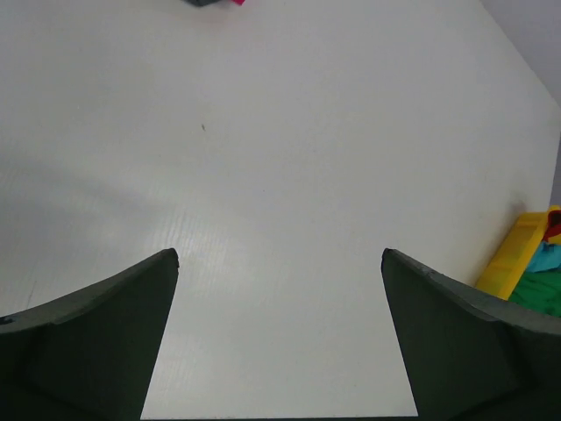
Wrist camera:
Q: How far away from the viewer does the spot at pixel x=489, y=97 sit in centimetres? Leave out the unit.
A: 61.9
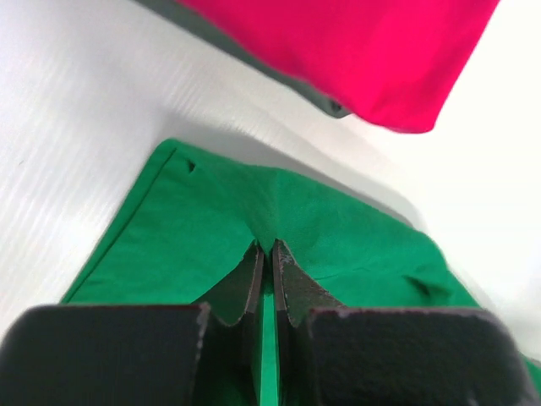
Q: How far away from the viewer does the spot at pixel x=124, y=92 sit in centimetres? Leave out the unit.
A: 17.3
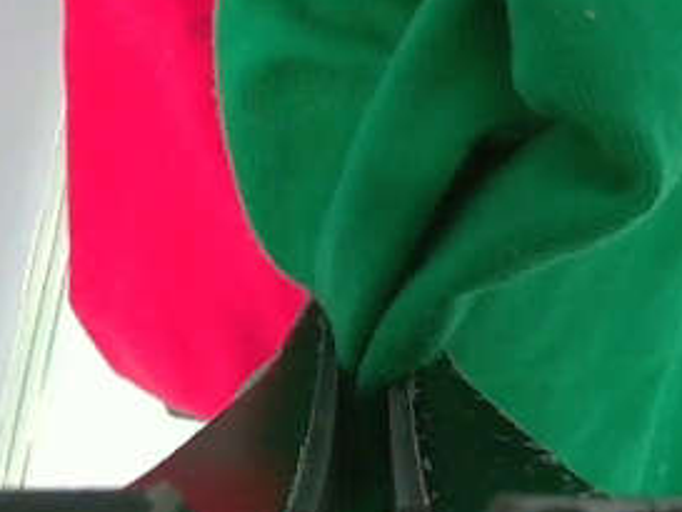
Q: How far away from the viewer does the spot at pixel x=286, y=253 sit in centimetres? Leave out the unit.
A: 13.1
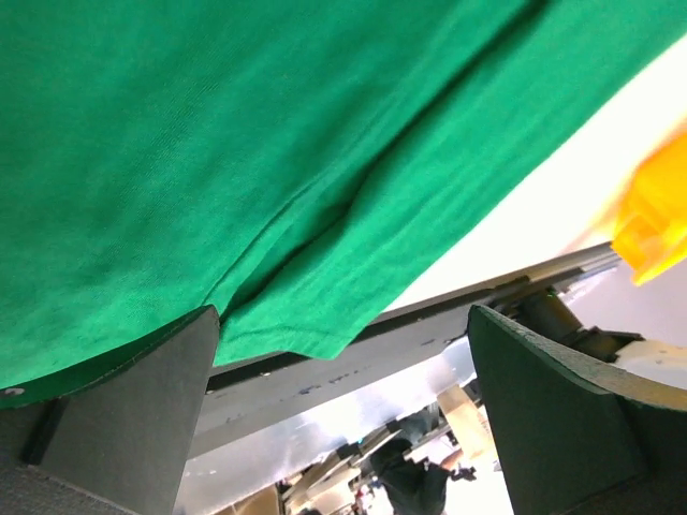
Q: How far away from the viewer does the spot at pixel x=522, y=41 sit in centimetres? Leave out the unit.
A: 14.6
